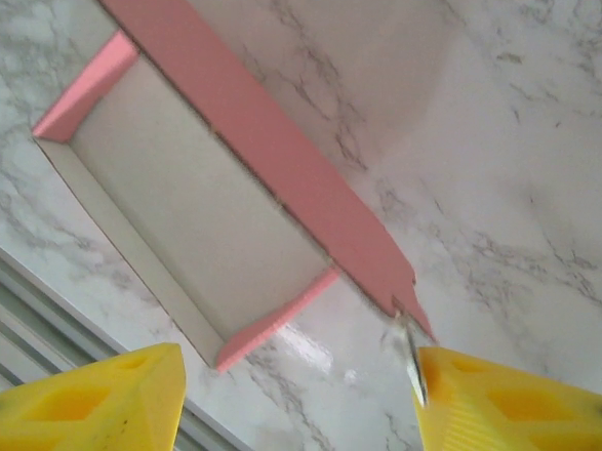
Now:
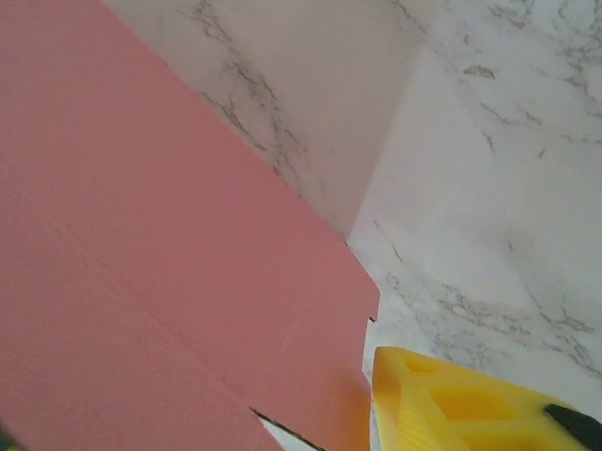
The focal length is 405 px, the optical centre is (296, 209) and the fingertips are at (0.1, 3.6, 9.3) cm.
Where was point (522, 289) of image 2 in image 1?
[540, 235]
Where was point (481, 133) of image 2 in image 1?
[510, 108]
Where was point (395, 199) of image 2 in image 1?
[437, 161]
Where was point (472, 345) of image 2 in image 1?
[499, 282]
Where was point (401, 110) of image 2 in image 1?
[444, 88]
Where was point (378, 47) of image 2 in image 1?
[427, 36]
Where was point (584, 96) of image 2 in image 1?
[592, 79]
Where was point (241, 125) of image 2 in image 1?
[309, 99]
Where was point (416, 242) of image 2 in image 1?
[455, 196]
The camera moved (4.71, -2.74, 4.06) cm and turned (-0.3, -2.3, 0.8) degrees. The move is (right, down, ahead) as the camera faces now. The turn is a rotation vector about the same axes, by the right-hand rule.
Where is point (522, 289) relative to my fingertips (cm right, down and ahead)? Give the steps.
In image 1: (540, 235)
Lens distortion: small
Corrected for the turn = (540, 235) rotated by (0.3, 2.3, -0.8) degrees = (563, 230)
Disparity in y = 230 - 289 = -59 px
Pixels from centre = 230 - 209 = 21 px
Depth = (focal length × move down - pixels from centre × move ahead) / disparity = (405 × (-2.74) - 21 × 4.06) / (-59) = (-1109.7 - 85.26) / (-59) = -1194.96 / (-59) = 20.3 cm
Right of the camera ≈ 11.5 cm
Down from the camera ≈ 4.1 cm
Offset = (right, down, depth) - fingertips = (11.5, 4.1, 20.3) - (0.1, 3.6, 9.3) = (11.4, 0.5, 11.0) cm
Between the fingers? no
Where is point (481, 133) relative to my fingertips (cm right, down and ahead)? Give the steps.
In image 1: (510, 108)
Lens distortion: small
Corrected for the turn = (510, 108) rotated by (0.3, 2.3, -0.8) degrees = (530, 100)
Disparity in x = 530 - 481 = 49 px
Pixels from centre = 530 - 296 = 234 px
Depth = (focal length × move right - pixels from centre × move ahead) / disparity = (405 × 4.71 - 234 × 4.06) / 49 = (1907.55 - 950.04) / 49 = 957.51 / 49 = 19.5 cm
Right of the camera = (x - centre x) × depth / focal length = (481 - 296) × 19.5 / 405 = 8.9 cm
Down from the camera = (y - centre y) × depth / focal length = (133 - 209) × 19.5 / 405 = -3.7 cm
Offset = (right, down, depth) - fingertips = (8.9, -3.7, 19.5) - (0.1, 3.6, 9.3) = (8.8, -7.3, 10.2) cm
Between the fingers? no
